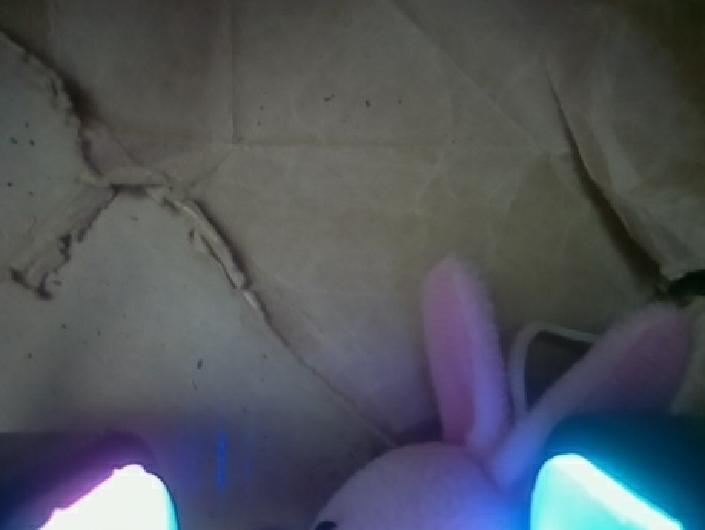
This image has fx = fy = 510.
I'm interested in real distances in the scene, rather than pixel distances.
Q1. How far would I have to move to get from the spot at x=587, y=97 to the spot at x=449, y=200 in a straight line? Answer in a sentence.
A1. The spot at x=587, y=97 and the spot at x=449, y=200 sit about 0.033 m from each other.

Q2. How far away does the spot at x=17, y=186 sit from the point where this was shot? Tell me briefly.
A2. The spot at x=17, y=186 sits 0.085 m from the camera.

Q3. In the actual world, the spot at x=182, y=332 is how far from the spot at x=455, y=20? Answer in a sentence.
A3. Going straight from the spot at x=182, y=332 to the spot at x=455, y=20 covers 0.080 m.

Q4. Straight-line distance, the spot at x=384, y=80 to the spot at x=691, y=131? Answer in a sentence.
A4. Measured point to point, the spot at x=384, y=80 and the spot at x=691, y=131 are 0.056 m apart.

